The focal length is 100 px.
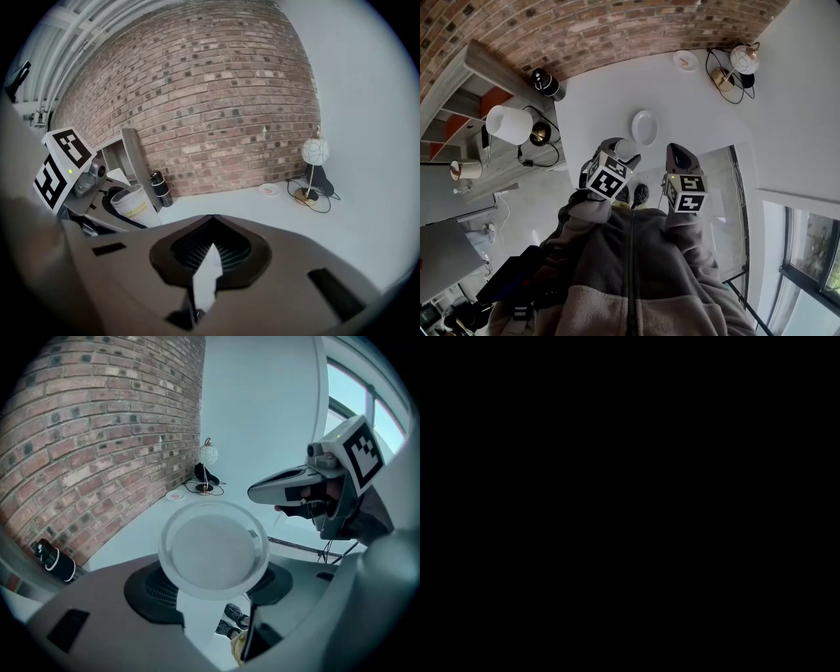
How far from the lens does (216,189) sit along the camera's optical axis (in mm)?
704

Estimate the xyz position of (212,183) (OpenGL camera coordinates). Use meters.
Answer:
(-0.002, -0.112, -0.689)

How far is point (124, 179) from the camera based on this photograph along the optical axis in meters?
0.435

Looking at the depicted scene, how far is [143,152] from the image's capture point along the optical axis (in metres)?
0.622

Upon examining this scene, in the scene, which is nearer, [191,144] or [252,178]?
[191,144]

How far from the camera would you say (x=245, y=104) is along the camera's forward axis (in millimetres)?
508

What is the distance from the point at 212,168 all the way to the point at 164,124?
420mm

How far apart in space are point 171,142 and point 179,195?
399 millimetres

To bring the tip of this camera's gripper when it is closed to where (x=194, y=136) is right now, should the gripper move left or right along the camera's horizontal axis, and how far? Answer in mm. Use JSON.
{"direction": "left", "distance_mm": 106}

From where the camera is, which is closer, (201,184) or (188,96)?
(188,96)

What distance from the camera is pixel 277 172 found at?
0.648 meters

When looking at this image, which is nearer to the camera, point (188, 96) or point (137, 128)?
point (188, 96)

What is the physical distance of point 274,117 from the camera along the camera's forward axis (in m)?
0.523

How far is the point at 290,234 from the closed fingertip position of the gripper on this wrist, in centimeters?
8.3

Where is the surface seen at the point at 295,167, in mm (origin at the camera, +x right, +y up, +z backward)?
(619, 3, -630)

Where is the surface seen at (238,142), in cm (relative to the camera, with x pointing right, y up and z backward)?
(15.5, 15.2, -58.8)

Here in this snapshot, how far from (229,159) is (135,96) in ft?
2.557

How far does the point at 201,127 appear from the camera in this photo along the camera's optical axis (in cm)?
56.1

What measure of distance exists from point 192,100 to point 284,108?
0.574 m

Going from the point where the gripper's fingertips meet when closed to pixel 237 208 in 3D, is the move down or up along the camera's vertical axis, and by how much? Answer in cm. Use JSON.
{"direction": "down", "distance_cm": 18.0}

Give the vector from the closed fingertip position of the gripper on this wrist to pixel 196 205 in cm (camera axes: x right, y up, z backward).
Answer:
(-10.1, -19.6, -51.0)

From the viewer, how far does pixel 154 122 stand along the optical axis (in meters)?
0.552

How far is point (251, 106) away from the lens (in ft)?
1.680

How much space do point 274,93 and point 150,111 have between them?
785mm

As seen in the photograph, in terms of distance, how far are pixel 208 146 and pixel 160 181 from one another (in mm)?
373
